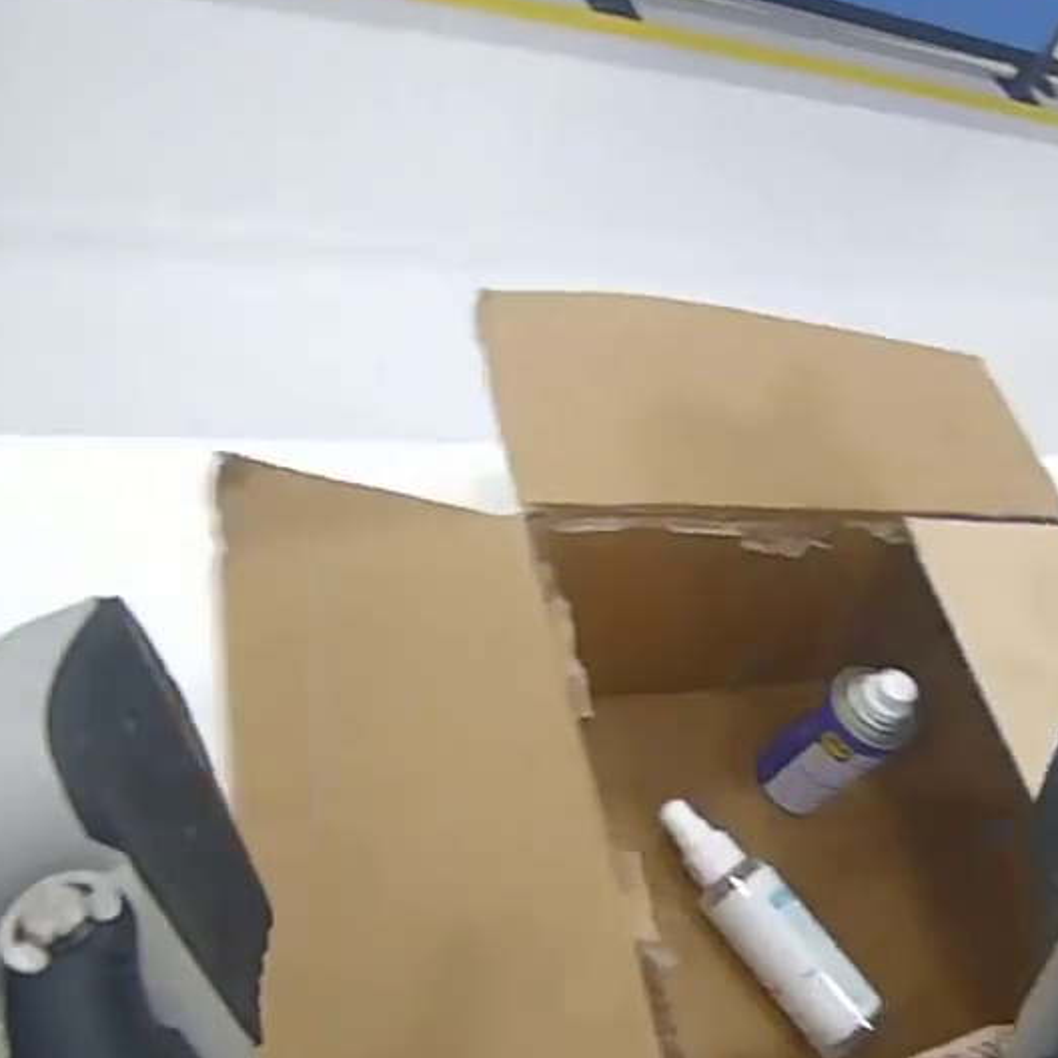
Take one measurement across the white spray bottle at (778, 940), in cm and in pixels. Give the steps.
True size ≈ 14.0 cm
Opposite edges: (666, 802), (859, 1038)
Size in the image = √((859 - 666)² + (1038 - 802)²) = 305 px
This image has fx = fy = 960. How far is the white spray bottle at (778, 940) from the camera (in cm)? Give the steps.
Distance = focal length · true size / size in the image = 960 · 14.0 / 305 = 44.1 cm
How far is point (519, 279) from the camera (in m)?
1.664
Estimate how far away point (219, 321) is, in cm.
138.1
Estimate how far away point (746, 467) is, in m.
0.430
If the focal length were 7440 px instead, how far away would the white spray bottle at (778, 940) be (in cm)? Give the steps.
Distance = focal length · true size / size in the image = 7440 · 14.0 / 305 = 341.5 cm
